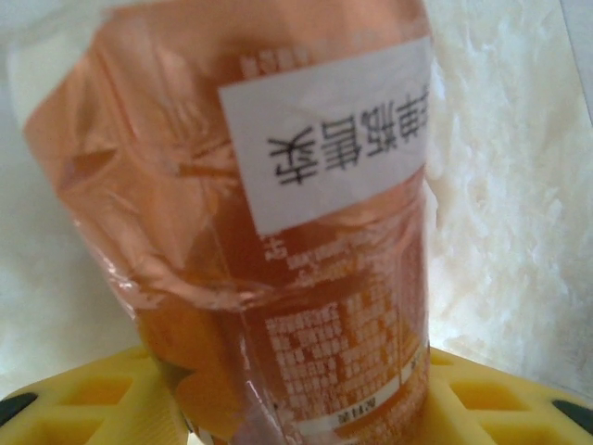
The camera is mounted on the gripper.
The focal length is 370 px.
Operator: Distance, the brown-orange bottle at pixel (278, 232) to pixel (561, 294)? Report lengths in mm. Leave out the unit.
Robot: 243
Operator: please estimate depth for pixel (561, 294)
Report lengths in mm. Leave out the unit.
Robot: 220
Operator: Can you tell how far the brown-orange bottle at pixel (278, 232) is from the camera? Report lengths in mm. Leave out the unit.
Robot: 49
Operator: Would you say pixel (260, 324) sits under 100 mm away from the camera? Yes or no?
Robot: yes
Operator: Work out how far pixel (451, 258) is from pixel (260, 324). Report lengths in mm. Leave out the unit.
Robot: 127
